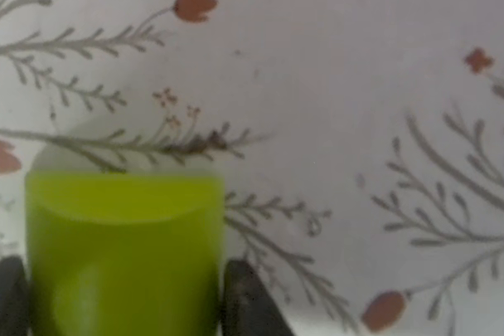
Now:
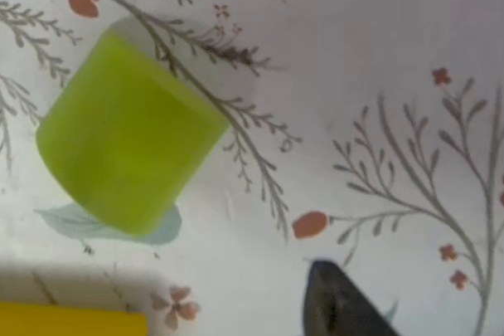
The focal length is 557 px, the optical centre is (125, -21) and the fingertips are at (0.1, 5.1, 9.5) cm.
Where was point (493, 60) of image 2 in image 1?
out of view
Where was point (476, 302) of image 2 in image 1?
out of view
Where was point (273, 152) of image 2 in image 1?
[301, 240]
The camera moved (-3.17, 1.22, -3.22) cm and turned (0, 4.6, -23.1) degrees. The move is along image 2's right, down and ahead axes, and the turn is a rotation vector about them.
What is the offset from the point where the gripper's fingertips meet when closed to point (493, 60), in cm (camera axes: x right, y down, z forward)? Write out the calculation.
Same point in image 1: out of view, so can't triangulate
Estimated depth ≈ 12.9 cm
Right of the camera = (x − centre x) × depth ÷ focal length = (493 − 125) × 12.9 ÷ 557 = 8.5 cm
Down from the camera = (y − centre y) × depth ÷ focal length = (60 − (-21)) × 12.9 ÷ 557 = 1.9 cm
Offset = (right, down, depth) − fingertips = (8.5, 1.9, 12.9) − (0.1, 5.1, 9.5) = (8.4, -3.2, 3.4) cm
Is that point where the fingertips would close? no
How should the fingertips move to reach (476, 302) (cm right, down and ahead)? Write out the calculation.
Same point in image 1: out of view, so can't triangulate
Estimated depth ≈ 13.4 cm
Right of the camera ≈ 8.5 cm
Down from the camera ≈ 7.3 cm
Offset = (right, down, depth) − fingertips = (8.5, 7.3, 13.4) − (0.1, 5.1, 9.5) = (8.4, 2.2, 3.9) cm
Is that point where the fingertips would close? no
